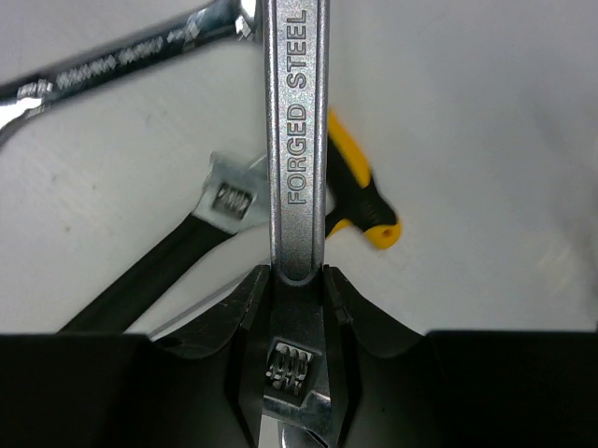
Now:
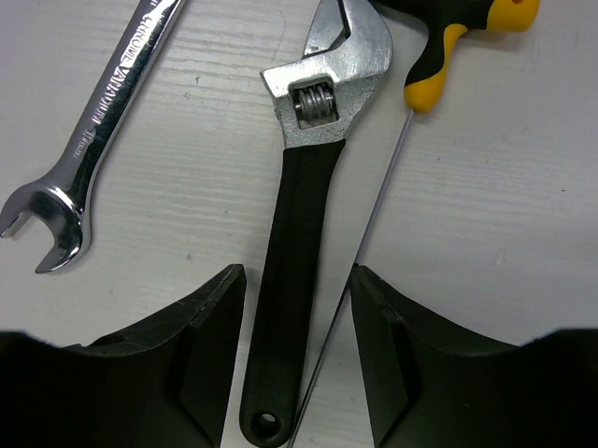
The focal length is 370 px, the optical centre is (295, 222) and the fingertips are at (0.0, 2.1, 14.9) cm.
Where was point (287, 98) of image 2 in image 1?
[217, 185]
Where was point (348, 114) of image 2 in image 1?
[248, 222]
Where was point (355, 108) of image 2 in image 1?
[255, 222]
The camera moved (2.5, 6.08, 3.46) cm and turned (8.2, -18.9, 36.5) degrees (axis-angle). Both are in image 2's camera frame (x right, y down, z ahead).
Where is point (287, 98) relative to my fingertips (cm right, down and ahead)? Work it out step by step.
Same point in image 1: (217, 185)
Lens distortion: small
Without the rotation = (217, 185) rotated by (-8.2, 18.9, -36.5) degrees = (342, 250)
Disparity in y = 250 − 98 = 152 px
Pixels from centre = 250 − 222 = 28 px
Depth = (focal length × move down − pixels from centre × move ahead) / disparity = (370 × 6.08 − 28 × 3.46) / 152 = (2249.6 − 96.88) / 152 = 2152.72 / 152 = 14.2 cm
Right of the camera = (x − centre x) × depth / focal length = (287 − 295) × 14.2 / 370 = -0.3 cm
Down from the camera = (y − centre y) × depth / focal length = (98 − 222) × 14.2 / 370 = -4.8 cm
From the fingertips = (right, down, depth) − fingertips = (-0.3, -4.8, 14.2) − (0.0, 2.1, 14.9) = (-0.3, -6.9, -0.7) cm
Between the fingers? no
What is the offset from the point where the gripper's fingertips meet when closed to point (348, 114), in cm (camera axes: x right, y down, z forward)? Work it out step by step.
Same point in image 1: (248, 222)
Lens distortion: small
Without the rotation = (248, 222) rotated by (-8.2, 18.9, -36.5) degrees = (390, 263)
Disparity in y = 263 − 114 = 149 px
Pixels from centre = 263 − 222 = 41 px
Depth = (focal length × move down − pixels from centre × move ahead) / disparity = (370 × 6.08 − 41 × 3.46) / 149 = (2249.6 − 141.86) / 149 = 2107.74 / 149 = 14.1 cm
Right of the camera = (x − centre x) × depth / focal length = (348 − 295) × 14.1 / 370 = 2.0 cm
Down from the camera = (y − centre y) × depth / focal length = (114 − 222) × 14.1 / 370 = -4.1 cm
From the fingertips = (right, down, depth) − fingertips = (2.0, -4.1, 14.1) − (0.0, 2.1, 14.9) = (2.0, -6.2, -0.8) cm
Between the fingers? no
